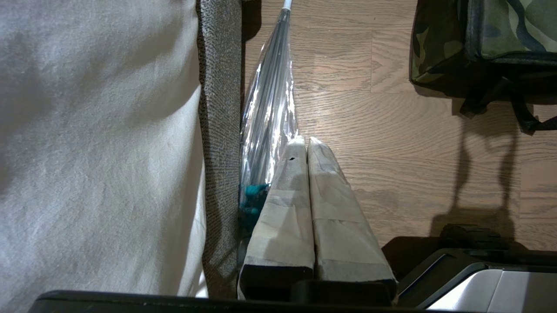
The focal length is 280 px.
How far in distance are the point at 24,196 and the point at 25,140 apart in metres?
0.018

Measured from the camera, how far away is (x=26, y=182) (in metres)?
0.089

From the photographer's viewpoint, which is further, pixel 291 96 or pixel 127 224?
pixel 291 96

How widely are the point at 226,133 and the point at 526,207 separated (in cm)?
62.7

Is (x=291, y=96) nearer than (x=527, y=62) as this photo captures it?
No

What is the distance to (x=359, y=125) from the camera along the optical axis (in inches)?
22.97

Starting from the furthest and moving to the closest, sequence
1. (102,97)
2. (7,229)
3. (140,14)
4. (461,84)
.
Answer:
(461,84), (140,14), (102,97), (7,229)

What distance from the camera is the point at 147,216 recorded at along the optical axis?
0.152 m

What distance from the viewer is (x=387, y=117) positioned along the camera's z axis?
0.582 meters

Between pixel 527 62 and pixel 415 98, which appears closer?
pixel 527 62

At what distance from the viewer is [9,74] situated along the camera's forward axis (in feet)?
0.275

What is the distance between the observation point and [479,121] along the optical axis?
57.7 centimetres

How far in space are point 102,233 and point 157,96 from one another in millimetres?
92

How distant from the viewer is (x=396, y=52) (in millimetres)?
582

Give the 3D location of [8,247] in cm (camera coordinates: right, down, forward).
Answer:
(-8.0, 2.5, 8.2)

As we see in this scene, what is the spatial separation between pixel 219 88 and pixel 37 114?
239 mm

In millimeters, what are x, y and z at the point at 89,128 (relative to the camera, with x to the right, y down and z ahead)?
(-80, -14, 117)

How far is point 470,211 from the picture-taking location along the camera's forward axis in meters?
0.577

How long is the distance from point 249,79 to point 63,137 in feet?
1.701

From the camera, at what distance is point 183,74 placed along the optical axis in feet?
0.704

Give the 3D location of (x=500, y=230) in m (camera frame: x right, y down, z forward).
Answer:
(0.454, 0.143, 0.577)

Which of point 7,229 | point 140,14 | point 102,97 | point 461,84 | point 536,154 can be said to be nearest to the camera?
point 7,229

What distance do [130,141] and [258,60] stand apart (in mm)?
486
